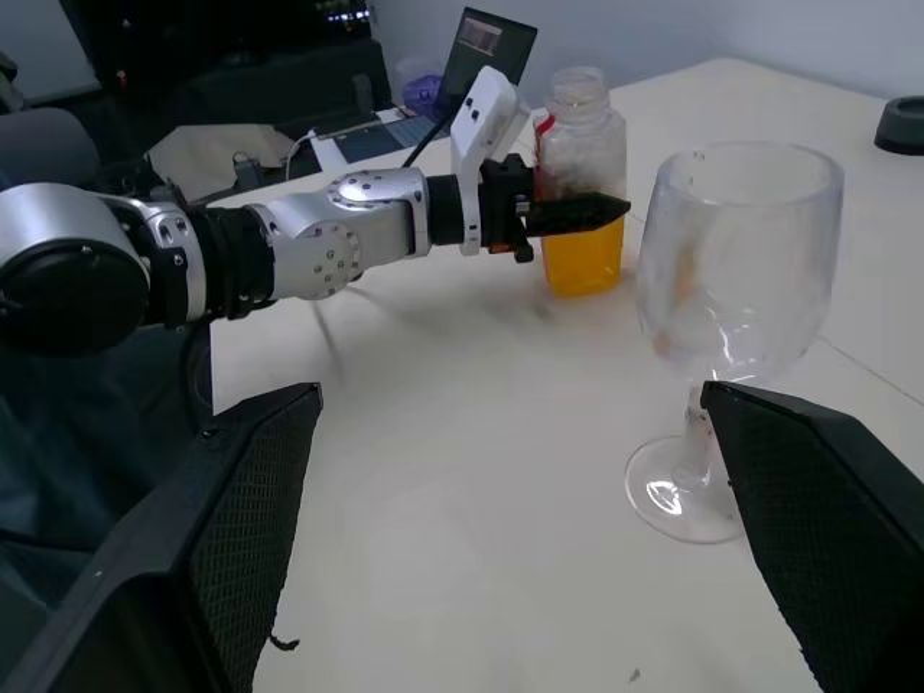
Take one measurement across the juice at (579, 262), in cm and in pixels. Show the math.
True size ≈ 5.8 cm
Edge pixels: (545, 272), (622, 251)
Size in pixels = sqrt((622 - 545)^2 + (272 - 251)^2) = 80 px
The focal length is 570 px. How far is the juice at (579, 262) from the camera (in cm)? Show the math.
Depth = focal length * true size / size in pixels = 570 * 5.8 / 80 = 41.3 cm
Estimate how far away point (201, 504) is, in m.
0.062
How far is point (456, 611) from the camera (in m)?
0.266
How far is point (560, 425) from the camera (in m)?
0.341
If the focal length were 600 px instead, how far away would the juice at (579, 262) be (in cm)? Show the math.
Depth = focal length * true size / size in pixels = 600 * 5.8 / 80 = 43.5 cm
